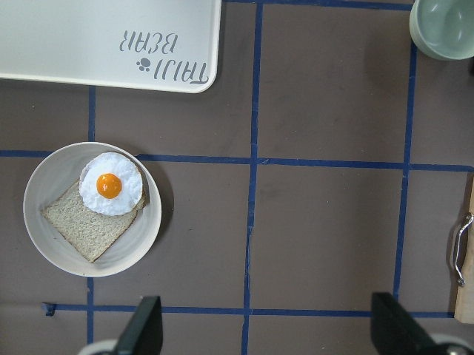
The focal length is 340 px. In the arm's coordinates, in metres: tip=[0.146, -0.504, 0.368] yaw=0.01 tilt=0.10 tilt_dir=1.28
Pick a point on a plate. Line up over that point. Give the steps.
Plate: at (58, 171)
Spot straight below the gripper: (240, 210)
Offset right in the picture ~ -0.268 m
Offset up in the picture ~ 0.065 m
Picture right, in the arm's axes = (cos(yaw), sin(yaw)) = (cos(0.01), sin(0.01)) = (1.000, 0.010)
Picture up, in the arm's axes = (-sin(yaw), cos(yaw)) = (-0.010, 1.000)
Move = offset right * picture right + offset up * picture up = -0.268 * (1.000, 0.010) + 0.065 * (-0.010, 1.000) = (-0.269, 0.062) m
New position = tip + move = (0.146, -0.504) + (-0.269, 0.062) = (-0.123, -0.442) m
Distance to move = sqrt((-0.269)**2 + 0.062**2) = 0.276 m
Lined up already (within 0.02 m)? 0.276 >= 0.02, so no
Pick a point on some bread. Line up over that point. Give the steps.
Bread: at (91, 232)
Spot straight below the gripper: (240, 210)
Offset right in the picture ~ -0.222 m
Offset up in the picture ~ -0.026 m
Picture right, in the arm's axes = (cos(yaw), sin(yaw)) = (cos(0.01), sin(0.01)) = (1.000, 0.010)
Picture up, in the arm's axes = (-sin(yaw), cos(yaw)) = (-0.010, 1.000)
Move = offset right * picture right + offset up * picture up = -0.222 * (1.000, 0.010) + (-0.026) * (-0.010, 1.000) = (-0.222, -0.028) m
New position = tip + move = (0.146, -0.504) + (-0.222, -0.028) = (-0.076, -0.532) m
Distance to move = sqrt((-0.222)**2 + (-0.028)**2) = 0.224 m
Lined up already (within 0.02 m)? 0.224 >= 0.02, so no
